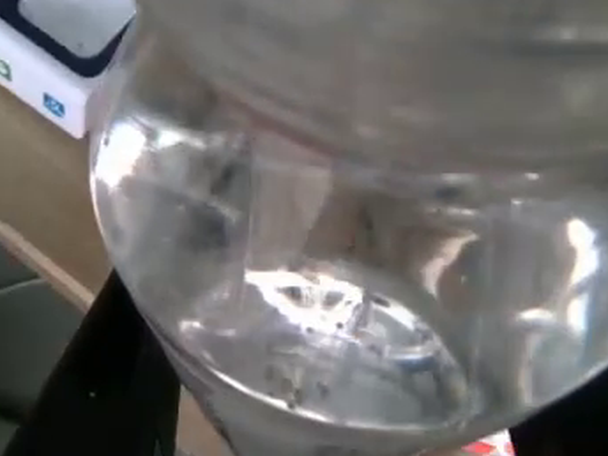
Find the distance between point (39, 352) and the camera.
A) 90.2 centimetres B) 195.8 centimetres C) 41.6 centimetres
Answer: A
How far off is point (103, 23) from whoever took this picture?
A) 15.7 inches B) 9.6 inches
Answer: A
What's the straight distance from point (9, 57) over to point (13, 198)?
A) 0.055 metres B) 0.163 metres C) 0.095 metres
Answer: C
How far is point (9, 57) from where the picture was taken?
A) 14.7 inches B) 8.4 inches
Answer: A
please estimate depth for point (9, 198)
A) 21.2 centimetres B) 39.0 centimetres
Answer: B
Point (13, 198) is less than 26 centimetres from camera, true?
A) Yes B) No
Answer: B
